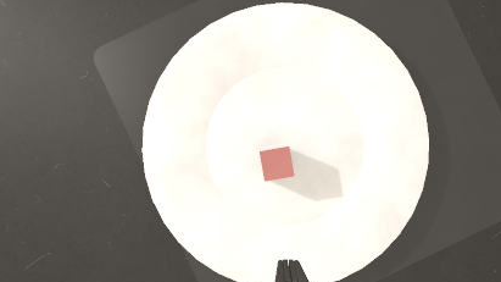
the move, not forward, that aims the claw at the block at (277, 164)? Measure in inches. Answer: Left by 0.1 inches; up by 1.9 inches.
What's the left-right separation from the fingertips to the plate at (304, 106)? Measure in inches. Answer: Right by 0.9 inches.
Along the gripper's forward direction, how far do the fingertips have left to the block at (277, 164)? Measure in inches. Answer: 3.0 inches.
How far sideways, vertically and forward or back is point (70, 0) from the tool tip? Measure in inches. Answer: Left by 8.0 inches; up by 8.1 inches; forward by 4.0 inches.
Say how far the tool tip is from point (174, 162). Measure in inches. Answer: 5.6 inches.
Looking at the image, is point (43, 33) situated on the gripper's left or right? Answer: Left.
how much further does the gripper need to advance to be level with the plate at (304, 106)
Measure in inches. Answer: 4.1 inches.
